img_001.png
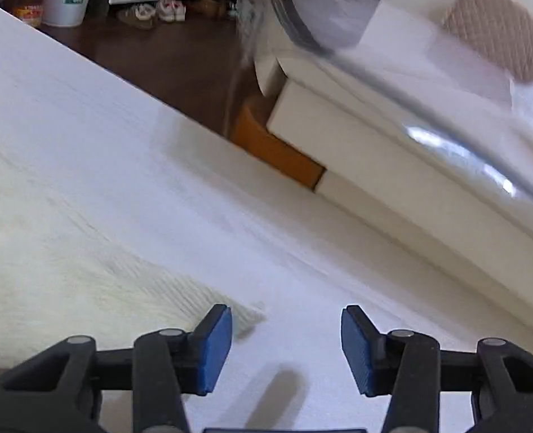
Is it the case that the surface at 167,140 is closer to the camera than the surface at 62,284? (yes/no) no
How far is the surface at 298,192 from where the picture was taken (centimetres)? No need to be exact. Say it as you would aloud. twenty-nine centimetres
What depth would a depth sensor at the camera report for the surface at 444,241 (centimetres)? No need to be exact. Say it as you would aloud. twenty-seven centimetres
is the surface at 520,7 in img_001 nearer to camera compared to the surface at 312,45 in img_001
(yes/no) no
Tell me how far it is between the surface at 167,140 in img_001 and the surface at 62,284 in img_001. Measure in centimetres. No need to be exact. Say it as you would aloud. fifteen centimetres
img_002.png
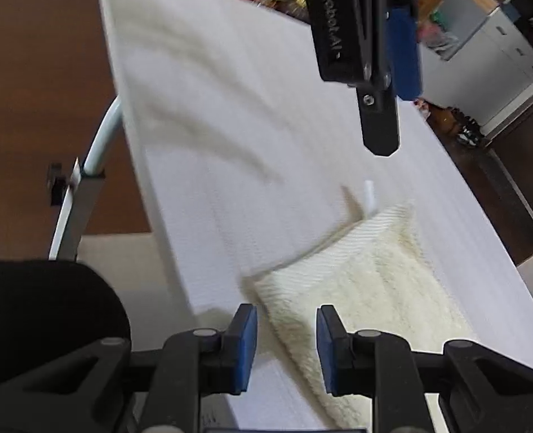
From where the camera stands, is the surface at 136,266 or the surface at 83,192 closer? the surface at 83,192
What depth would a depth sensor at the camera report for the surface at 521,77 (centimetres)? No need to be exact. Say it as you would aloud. two hundred fifty-nine centimetres
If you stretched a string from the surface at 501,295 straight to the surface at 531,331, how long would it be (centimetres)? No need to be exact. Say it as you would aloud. six centimetres
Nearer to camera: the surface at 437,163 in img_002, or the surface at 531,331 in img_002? the surface at 531,331 in img_002
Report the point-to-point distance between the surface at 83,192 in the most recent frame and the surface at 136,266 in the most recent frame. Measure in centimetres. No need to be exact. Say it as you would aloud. fifteen centimetres
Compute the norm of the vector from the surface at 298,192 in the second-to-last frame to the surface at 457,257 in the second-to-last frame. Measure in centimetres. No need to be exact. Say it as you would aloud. twelve centimetres
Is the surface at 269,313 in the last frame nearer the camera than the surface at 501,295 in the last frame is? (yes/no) yes
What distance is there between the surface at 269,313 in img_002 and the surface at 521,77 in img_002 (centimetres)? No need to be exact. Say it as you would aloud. three hundred twenty-six centimetres
